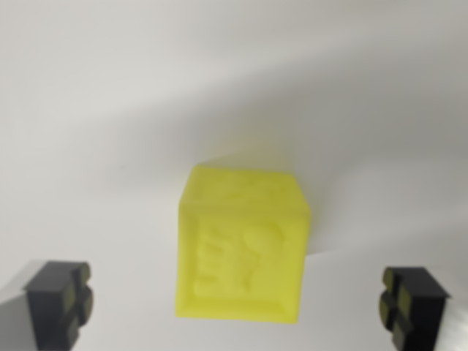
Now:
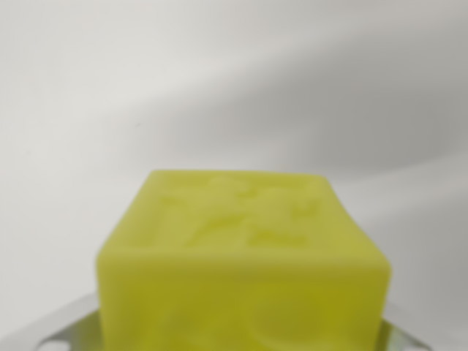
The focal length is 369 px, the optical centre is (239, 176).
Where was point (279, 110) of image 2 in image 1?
[282, 158]
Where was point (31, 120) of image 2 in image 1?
[2, 158]
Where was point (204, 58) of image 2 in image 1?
[200, 98]
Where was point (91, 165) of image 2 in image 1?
[68, 210]
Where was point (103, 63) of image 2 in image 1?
[85, 100]
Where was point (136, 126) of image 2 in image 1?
[121, 169]
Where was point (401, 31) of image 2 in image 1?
[421, 78]
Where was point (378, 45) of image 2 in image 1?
[395, 92]
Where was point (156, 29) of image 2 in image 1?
[146, 64]
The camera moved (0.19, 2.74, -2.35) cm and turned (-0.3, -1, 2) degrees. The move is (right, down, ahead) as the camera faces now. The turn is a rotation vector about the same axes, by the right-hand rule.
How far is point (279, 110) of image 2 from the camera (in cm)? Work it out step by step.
In image 1: (282, 158)
Lens distortion: small
Corrected for the turn = (282, 158) rotated by (0.3, 1, -2) degrees = (288, 154)
Disparity in y = 154 - 110 = 44 px
Pixels from centre = 154 - 176 = -22 px
Depth = (focal length * move down - pixels from centre * move ahead) / disparity = (369 * 2.74 - (-22) * (-2.35)) / 44 = (1011.06 - 51.7) / 44 = 959.36 / 44 = 21.8 cm
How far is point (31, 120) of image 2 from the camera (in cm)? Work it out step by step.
In image 1: (2, 158)
Lens distortion: small
Corrected for the turn = (2, 158) rotated by (0.3, 1, -2) degrees = (10, 164)
Disparity in y = 164 - 120 = 44 px
Pixels from centre = 164 - 176 = -12 px
Depth = (focal length * move down - pixels from centre * move ahead) / disparity = (369 * 2.74 - (-12) * (-2.35)) / 44 = (1011.06 - 28.2) / 44 = 982.86 / 44 = 22.3 cm
